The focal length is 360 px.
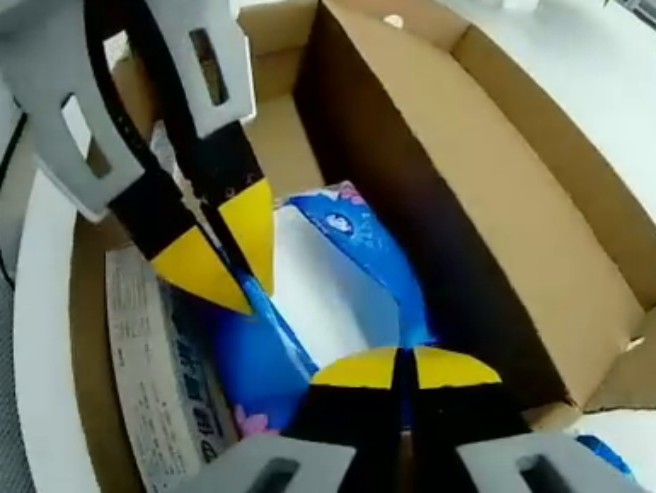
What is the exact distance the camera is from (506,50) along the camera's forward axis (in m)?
0.346

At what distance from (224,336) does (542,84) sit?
387mm

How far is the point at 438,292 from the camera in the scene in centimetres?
15.4

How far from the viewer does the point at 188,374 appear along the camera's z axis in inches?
5.33

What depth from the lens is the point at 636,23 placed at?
485 mm

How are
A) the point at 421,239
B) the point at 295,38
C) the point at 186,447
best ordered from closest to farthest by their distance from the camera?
the point at 186,447, the point at 421,239, the point at 295,38

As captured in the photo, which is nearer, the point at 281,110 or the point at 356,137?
the point at 356,137

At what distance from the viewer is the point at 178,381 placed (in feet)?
0.406

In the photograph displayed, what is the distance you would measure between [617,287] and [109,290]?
10.58 inches

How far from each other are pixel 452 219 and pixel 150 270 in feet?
0.418

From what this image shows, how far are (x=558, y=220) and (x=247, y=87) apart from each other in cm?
17.3

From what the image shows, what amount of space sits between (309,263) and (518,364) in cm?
9.8

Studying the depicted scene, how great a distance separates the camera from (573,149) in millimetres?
209

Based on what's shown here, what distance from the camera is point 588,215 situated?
0.204 meters

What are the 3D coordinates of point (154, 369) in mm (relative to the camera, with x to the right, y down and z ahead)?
(-68, 48, 122)

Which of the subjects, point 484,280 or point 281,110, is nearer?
point 484,280

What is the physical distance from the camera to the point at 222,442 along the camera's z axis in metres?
0.135

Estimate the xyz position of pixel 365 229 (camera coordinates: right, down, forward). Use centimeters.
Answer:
(1.8, -0.8, 17.0)

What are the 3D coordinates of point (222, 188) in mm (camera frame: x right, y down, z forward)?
(-35, -18, 115)

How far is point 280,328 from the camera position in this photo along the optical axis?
137mm

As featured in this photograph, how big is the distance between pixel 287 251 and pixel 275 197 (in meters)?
0.081

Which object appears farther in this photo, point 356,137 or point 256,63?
point 256,63

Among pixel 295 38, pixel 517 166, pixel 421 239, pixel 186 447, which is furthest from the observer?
pixel 295 38
